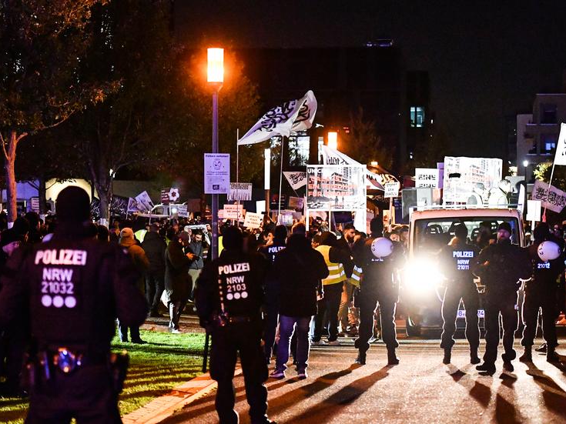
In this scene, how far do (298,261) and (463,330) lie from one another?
550 cm

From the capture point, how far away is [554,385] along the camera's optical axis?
11085 millimetres

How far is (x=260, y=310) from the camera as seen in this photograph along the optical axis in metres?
8.71

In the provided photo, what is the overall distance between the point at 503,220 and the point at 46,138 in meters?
25.0

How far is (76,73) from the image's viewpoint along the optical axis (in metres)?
33.9

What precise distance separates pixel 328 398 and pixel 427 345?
18.2 ft

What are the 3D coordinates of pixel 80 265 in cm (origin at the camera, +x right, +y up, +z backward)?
(-113, -30, -534)

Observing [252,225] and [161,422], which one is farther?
[252,225]

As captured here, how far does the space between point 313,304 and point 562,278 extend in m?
8.27

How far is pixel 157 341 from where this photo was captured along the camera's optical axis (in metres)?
15.5

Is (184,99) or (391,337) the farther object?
(184,99)

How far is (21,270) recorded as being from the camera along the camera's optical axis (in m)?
5.51

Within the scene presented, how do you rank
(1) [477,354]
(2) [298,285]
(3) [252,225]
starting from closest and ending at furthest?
(2) [298,285], (1) [477,354], (3) [252,225]

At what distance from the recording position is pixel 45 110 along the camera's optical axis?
23.8 metres

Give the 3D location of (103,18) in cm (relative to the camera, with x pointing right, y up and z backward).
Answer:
(-674, 729, -3591)

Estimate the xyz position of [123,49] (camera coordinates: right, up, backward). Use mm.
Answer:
(-5995, 6111, -35938)

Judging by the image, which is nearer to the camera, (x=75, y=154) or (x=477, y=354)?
(x=477, y=354)

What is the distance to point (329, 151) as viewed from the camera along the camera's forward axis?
2471cm

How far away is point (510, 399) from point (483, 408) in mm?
613

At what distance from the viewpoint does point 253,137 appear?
2102 centimetres

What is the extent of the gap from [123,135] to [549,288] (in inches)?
1072

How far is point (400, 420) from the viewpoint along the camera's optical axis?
360 inches

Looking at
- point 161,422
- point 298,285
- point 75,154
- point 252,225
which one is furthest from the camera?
point 75,154
